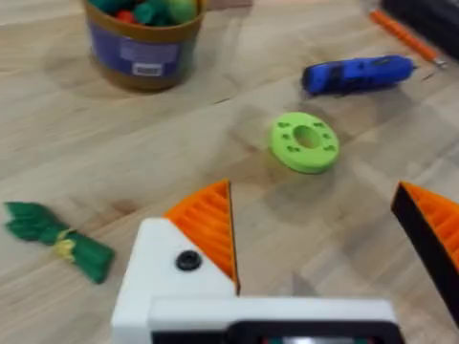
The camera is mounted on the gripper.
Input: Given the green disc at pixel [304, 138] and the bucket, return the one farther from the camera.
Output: green disc
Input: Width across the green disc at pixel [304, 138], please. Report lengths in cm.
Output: 8.7
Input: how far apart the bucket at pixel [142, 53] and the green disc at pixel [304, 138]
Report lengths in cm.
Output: 22.2
